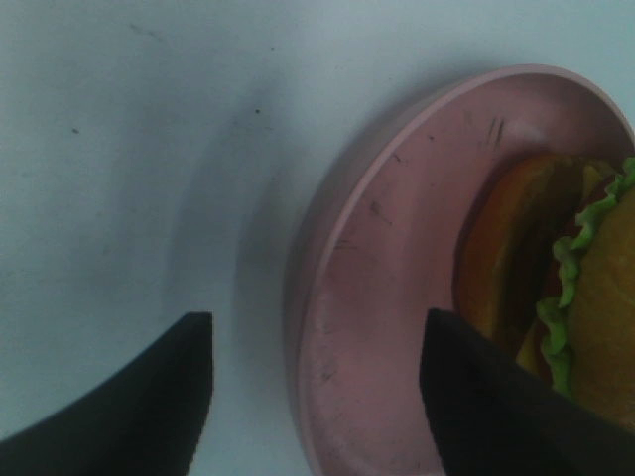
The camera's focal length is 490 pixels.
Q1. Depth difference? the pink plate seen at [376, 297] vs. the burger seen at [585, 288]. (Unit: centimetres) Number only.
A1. 3.3

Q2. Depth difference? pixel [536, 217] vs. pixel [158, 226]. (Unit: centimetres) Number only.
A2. 4.0

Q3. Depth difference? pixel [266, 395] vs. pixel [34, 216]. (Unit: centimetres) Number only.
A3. 4.7

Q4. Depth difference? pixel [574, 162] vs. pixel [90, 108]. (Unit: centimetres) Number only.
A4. 5.6

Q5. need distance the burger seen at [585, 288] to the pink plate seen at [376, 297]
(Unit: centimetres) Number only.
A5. 7.0

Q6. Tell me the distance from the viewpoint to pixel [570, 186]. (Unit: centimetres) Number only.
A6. 18.7

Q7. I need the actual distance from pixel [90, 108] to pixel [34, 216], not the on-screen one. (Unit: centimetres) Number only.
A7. 3.2

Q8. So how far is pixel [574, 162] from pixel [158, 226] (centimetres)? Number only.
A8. 15.1

